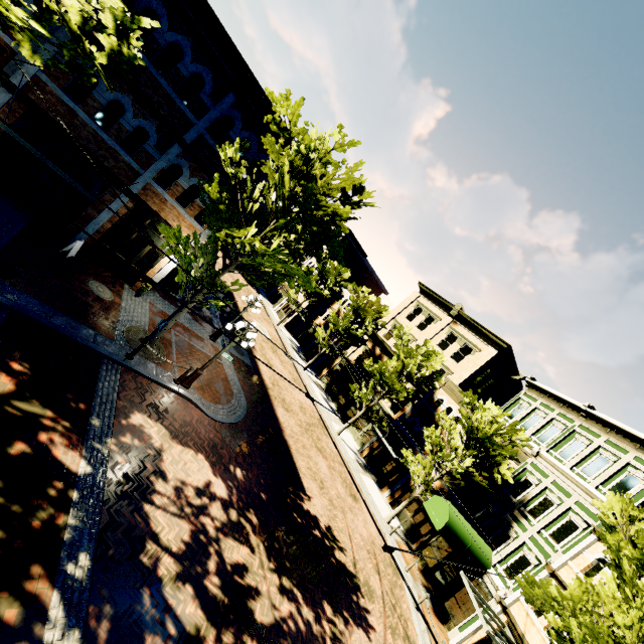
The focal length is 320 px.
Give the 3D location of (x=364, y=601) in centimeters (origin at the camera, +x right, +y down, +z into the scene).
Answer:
(167, 1092, 1259)

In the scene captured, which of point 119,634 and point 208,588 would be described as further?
point 208,588

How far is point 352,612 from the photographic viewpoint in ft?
37.7

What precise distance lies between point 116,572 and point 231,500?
4.38m

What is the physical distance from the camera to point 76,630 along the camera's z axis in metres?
5.20

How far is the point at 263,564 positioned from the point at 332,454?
41.0 ft

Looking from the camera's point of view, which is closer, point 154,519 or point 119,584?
point 119,584

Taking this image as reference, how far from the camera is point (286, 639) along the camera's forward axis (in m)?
8.36

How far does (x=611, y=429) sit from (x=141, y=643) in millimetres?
23429

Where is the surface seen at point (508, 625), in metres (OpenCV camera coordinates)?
(8.61, 13.99, 14.85)

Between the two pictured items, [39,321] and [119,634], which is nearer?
[119,634]

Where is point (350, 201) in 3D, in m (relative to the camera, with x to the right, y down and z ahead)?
(0.94, -3.94, 10.55)

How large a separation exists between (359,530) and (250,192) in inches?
670

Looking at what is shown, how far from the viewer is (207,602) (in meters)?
7.32

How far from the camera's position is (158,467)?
8.85m

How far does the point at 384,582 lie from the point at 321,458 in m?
6.62

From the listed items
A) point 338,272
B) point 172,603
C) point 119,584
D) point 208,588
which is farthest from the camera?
point 338,272

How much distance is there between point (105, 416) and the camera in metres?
8.60

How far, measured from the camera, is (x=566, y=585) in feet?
46.7

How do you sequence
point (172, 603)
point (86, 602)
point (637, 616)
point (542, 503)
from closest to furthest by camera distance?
point (86, 602)
point (172, 603)
point (637, 616)
point (542, 503)

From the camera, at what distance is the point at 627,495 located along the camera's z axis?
1022 cm

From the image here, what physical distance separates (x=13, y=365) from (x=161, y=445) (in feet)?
13.5

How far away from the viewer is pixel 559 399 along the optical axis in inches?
859
